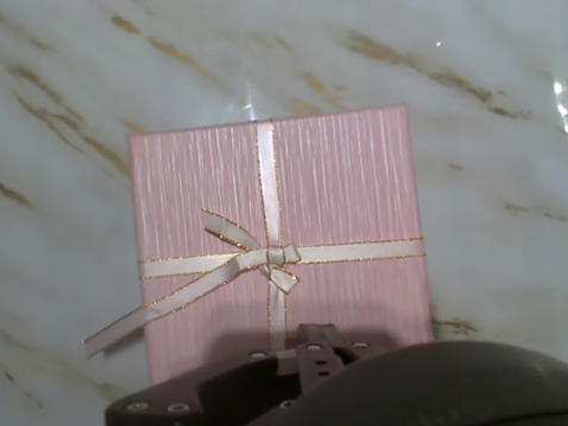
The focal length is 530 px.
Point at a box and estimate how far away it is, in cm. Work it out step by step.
Pixel: (304, 181)
Edges: (140, 259), (420, 228)
Span in the image = √((420 − 140)² + (259 − 228)²) = 282 px
Actual span ≈ 14.7 cm
Distance from the camera = focal length × actual span / span in the image = 530 × 14.7 / 282 = 27.6 cm
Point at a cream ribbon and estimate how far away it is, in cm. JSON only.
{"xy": [220, 268], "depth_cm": 27.9}
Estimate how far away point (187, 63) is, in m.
0.362
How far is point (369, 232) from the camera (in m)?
0.281
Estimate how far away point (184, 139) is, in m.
0.283
